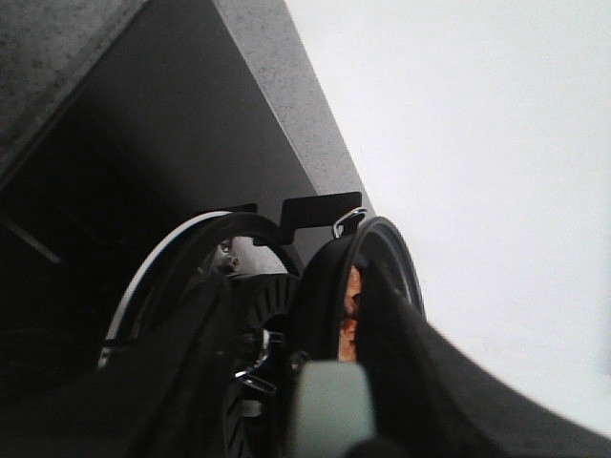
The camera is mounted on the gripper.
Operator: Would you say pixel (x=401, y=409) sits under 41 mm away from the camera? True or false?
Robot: false
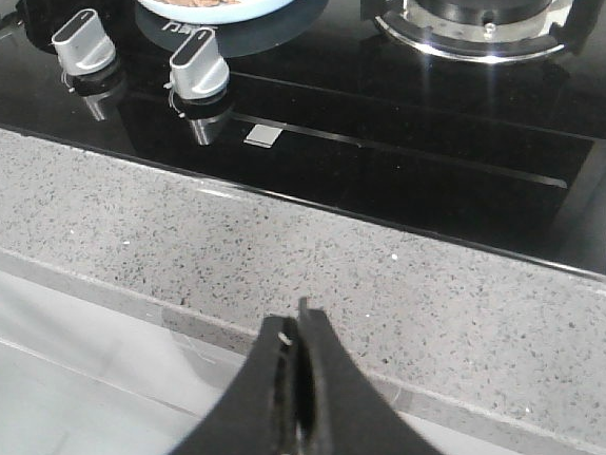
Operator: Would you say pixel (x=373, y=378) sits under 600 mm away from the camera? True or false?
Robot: true
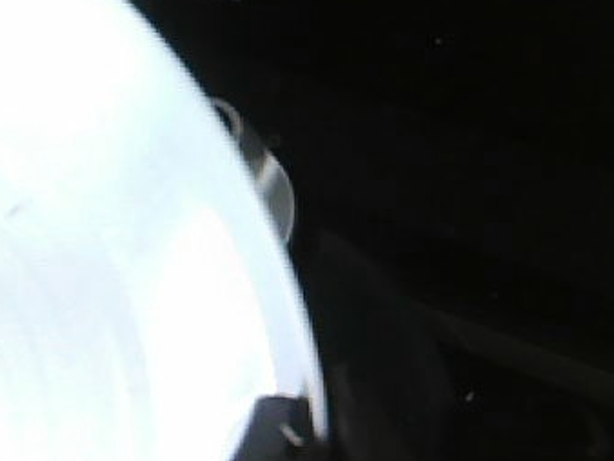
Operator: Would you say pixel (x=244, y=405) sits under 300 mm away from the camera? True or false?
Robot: true
